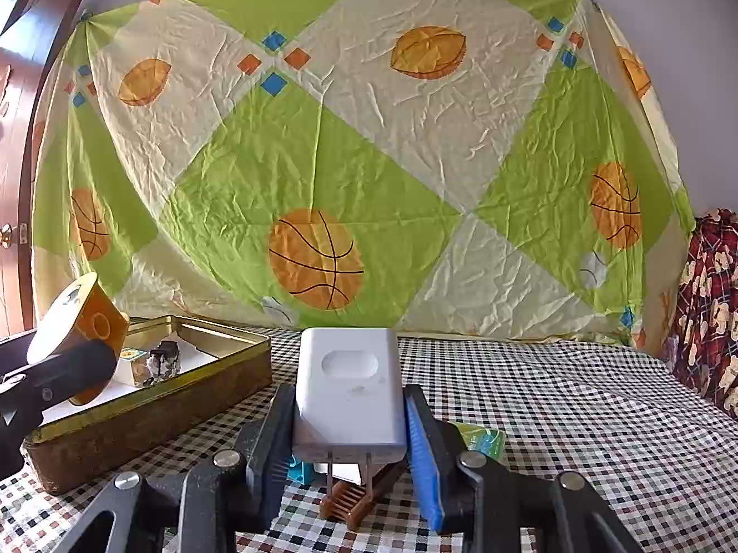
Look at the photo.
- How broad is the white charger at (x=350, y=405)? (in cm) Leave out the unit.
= 3.4
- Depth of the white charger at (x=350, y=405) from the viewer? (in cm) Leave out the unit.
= 10.7
